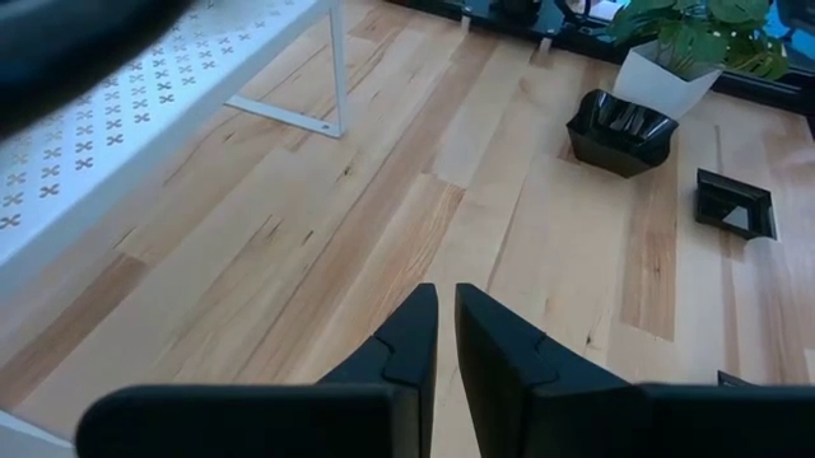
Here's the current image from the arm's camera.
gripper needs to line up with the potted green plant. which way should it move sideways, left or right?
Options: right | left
right
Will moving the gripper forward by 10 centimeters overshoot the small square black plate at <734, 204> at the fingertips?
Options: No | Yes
No
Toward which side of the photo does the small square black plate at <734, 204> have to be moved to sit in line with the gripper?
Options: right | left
left
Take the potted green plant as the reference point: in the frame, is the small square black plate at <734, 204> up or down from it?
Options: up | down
down
